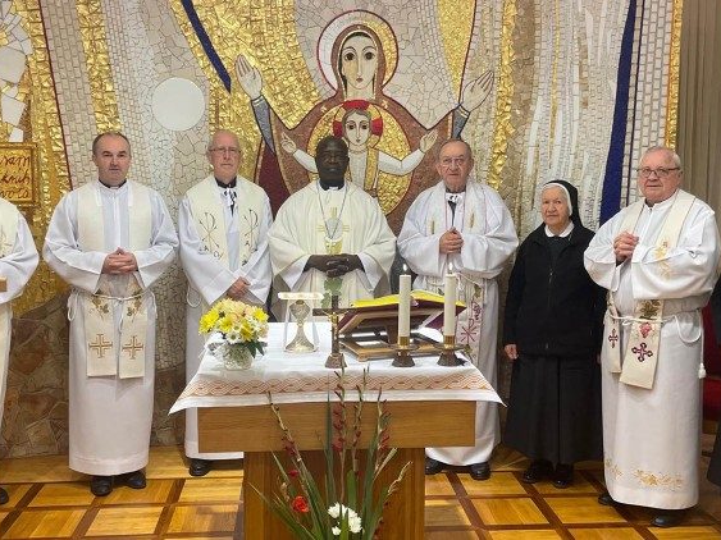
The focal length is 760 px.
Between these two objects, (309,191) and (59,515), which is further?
(309,191)

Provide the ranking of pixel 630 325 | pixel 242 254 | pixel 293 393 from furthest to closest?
pixel 242 254 > pixel 630 325 > pixel 293 393

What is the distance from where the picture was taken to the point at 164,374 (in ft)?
19.1

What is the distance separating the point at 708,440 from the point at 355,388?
4.01 m

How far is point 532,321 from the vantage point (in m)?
5.02

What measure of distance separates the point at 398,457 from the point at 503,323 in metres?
2.46

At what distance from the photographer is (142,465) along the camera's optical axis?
5.05 metres

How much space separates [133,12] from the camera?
569 centimetres

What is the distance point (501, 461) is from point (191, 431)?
2.23m

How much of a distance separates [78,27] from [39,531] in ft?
11.4

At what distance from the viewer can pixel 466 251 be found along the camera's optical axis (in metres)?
5.24

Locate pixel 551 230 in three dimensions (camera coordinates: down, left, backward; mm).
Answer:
(-258, -1261, -5059)

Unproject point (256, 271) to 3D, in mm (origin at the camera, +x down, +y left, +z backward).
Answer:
(13, 728, -5339)

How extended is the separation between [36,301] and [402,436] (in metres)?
3.56

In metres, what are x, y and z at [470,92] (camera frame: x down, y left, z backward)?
(-1.39, -0.86, -5.98)

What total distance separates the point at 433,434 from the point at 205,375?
952mm

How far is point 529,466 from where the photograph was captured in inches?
207

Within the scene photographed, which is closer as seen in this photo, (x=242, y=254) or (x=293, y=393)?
(x=293, y=393)

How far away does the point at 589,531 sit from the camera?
4.25 meters

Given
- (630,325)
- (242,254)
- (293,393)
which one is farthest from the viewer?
(242,254)

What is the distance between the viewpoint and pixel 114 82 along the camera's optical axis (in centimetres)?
560

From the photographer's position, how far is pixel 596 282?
467 centimetres
